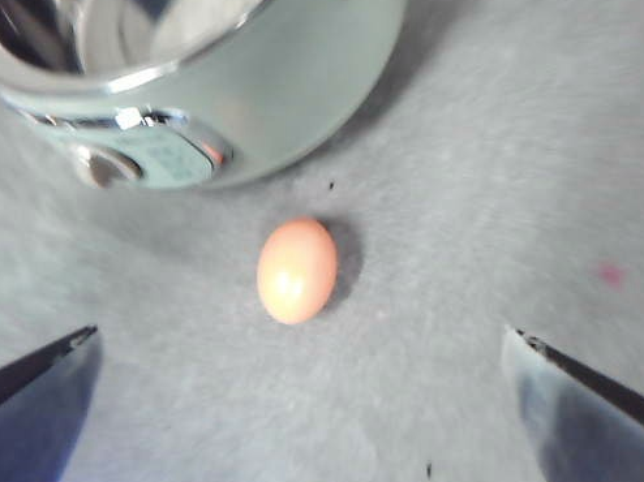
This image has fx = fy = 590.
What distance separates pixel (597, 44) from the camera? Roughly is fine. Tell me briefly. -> About 33 cm.
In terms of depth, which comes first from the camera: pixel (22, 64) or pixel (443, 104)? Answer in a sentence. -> Pixel (22, 64) is in front.
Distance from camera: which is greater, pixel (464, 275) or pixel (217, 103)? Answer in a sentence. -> It would be pixel (464, 275).
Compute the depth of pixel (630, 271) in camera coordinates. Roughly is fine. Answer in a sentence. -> The camera is 29 cm from pixel (630, 271).
